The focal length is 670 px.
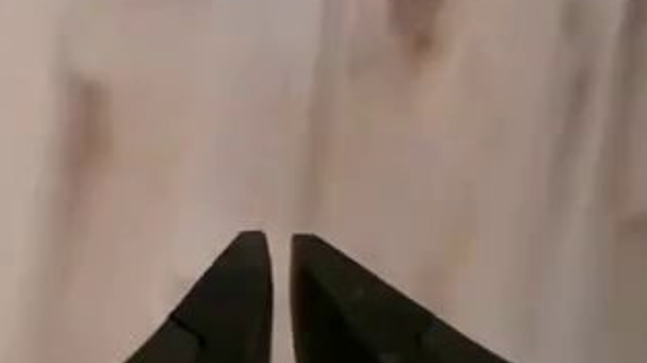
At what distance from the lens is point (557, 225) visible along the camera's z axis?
233 mm

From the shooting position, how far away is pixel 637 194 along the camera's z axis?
0.23 m

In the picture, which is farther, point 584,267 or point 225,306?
point 584,267

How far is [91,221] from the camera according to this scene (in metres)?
0.22

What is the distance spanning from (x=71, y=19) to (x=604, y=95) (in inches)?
7.00

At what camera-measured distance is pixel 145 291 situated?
0.742ft

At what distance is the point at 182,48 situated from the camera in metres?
0.22

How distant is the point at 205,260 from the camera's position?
0.23 m

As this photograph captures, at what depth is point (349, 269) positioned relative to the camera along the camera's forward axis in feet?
0.30

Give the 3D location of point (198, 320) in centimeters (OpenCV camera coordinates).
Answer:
(-1.4, 1.5, 7.2)

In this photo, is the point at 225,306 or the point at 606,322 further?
the point at 606,322

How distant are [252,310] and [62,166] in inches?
6.54

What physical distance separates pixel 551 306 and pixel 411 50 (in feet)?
0.32

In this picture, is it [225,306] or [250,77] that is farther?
[250,77]

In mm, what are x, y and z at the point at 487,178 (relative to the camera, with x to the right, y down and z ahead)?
(53, -1, 229)

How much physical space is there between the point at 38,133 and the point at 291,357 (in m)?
0.12

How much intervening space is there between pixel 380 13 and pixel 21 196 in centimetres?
13.7

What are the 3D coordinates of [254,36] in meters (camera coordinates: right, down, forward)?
(-0.023, -0.048, 0.219)

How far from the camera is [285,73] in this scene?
221 mm

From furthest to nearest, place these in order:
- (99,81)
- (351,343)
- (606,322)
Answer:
(606,322), (99,81), (351,343)

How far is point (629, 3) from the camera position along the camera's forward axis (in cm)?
22.6

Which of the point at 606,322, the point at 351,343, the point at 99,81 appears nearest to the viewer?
the point at 351,343

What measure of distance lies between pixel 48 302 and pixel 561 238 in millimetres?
175
